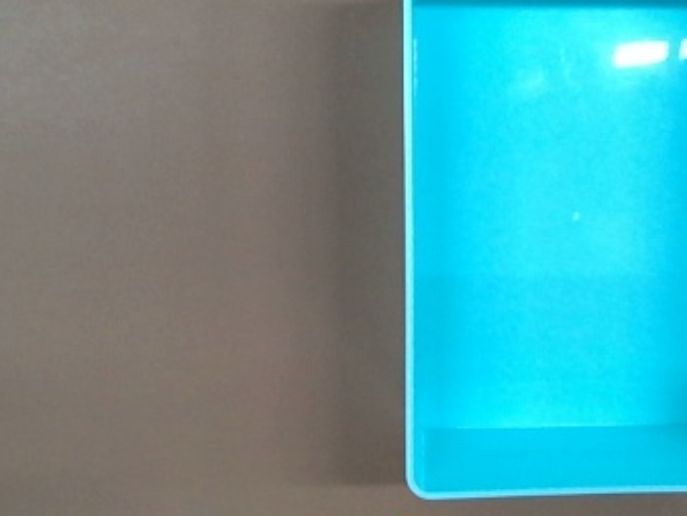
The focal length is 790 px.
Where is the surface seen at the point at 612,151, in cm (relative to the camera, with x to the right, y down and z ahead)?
(18.3, -7.2, 53.0)

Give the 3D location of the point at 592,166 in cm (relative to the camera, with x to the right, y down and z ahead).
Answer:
(16.9, -6.2, 53.1)

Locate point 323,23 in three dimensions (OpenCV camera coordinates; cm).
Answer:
(-1.3, -15.5, 53.2)

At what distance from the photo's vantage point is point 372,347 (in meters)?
0.548

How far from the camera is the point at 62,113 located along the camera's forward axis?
21.39 inches

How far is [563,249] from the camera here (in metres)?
0.537

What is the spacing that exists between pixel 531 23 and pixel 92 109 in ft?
0.977

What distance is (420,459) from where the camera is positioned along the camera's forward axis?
0.491 m

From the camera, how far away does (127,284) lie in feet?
1.808

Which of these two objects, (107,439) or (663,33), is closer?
(663,33)

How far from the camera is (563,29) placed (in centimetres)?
52.6

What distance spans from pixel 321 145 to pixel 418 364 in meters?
0.164

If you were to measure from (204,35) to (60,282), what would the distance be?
0.637 feet

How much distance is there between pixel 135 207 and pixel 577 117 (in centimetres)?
30.6

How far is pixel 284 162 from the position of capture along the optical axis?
1.773 ft

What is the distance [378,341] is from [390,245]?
0.220ft

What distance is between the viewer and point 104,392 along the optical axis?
0.558 meters

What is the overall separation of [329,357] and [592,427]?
0.631 ft

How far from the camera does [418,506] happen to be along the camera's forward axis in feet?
1.825
